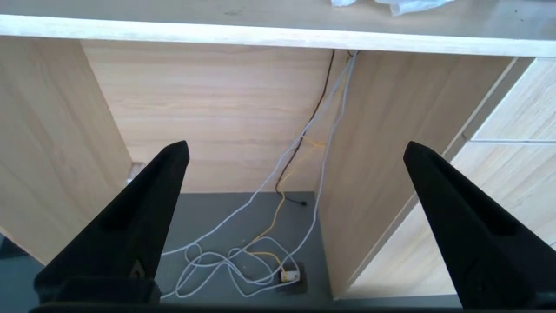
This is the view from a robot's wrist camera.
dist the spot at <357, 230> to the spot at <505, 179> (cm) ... 41
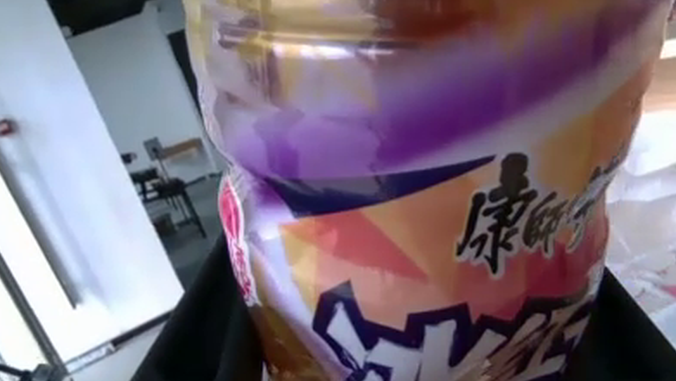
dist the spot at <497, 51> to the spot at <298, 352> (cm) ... 5
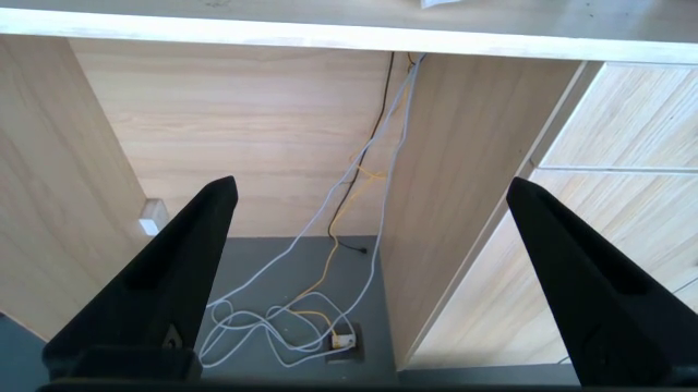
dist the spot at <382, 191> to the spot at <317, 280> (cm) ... 35
